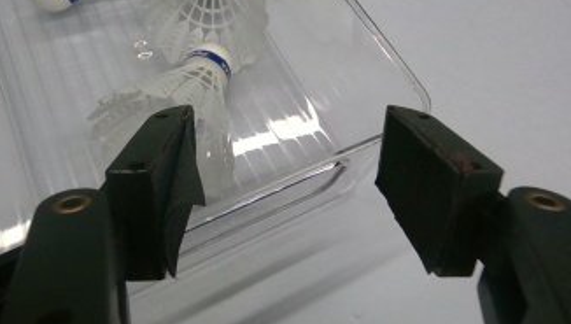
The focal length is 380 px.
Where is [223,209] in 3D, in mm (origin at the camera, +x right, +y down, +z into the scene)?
(-31, 24, 189)

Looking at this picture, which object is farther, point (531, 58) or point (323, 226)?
point (531, 58)

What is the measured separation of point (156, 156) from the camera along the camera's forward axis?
7.9 centimetres

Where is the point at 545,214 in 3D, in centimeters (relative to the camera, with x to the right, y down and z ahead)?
(4.8, 1.0, 7.1)

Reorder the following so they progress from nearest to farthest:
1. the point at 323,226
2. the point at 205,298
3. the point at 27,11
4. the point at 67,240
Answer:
the point at 67,240, the point at 205,298, the point at 323,226, the point at 27,11

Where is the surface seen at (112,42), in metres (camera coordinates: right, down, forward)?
(-0.102, -0.071, 0.219)

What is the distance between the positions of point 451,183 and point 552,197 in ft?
0.061

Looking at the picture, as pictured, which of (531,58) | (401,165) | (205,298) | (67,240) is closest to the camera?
(67,240)

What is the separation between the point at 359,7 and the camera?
27.0cm

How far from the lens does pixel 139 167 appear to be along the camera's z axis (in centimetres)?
7.6

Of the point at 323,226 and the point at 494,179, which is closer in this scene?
the point at 494,179

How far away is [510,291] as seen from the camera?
0.223ft

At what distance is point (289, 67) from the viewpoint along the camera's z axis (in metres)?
0.236

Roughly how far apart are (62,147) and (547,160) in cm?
28.3

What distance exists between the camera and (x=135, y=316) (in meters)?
0.164

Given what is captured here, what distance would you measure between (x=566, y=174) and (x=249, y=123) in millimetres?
199

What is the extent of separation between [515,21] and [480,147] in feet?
0.413

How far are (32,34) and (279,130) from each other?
15.4cm

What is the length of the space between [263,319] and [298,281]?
24mm

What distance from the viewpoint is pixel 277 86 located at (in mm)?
228

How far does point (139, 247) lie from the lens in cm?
7.7

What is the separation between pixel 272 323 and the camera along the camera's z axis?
17.3 cm

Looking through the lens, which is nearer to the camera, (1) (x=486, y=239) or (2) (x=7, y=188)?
(1) (x=486, y=239)
